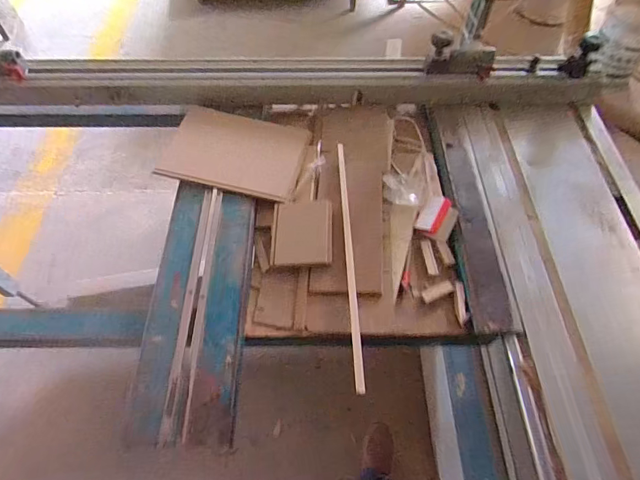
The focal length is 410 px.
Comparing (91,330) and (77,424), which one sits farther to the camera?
(77,424)

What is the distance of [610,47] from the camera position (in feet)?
6.744

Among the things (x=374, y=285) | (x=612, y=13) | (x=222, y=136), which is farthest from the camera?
(x=612, y=13)

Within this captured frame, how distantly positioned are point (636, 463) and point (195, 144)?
891 mm

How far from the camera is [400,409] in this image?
133.3 cm

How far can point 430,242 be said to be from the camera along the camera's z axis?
732 mm

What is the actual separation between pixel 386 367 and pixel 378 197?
814 mm

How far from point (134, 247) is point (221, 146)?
95.7 centimetres

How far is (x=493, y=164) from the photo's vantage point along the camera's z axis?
79.3cm

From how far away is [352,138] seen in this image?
32.66 inches

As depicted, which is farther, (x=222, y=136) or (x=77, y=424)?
(x=77, y=424)

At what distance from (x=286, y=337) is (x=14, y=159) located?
6.459ft

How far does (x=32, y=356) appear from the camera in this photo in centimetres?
138.8

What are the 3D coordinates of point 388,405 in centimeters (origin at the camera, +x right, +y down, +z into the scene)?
(22.7, 55.2, 135.1)

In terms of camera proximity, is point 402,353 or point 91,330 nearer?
point 91,330

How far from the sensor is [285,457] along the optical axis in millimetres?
1236

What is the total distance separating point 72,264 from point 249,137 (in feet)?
3.572

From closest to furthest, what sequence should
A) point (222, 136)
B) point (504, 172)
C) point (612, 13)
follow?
point (504, 172), point (222, 136), point (612, 13)

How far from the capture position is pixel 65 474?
4.171ft

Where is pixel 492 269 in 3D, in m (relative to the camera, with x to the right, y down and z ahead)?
(0.293, 0.050, 0.688)

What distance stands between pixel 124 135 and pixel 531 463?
206.8cm

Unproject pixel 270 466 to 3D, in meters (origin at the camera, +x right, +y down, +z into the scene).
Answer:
(-0.151, 0.694, 1.241)

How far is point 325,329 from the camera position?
63.7cm
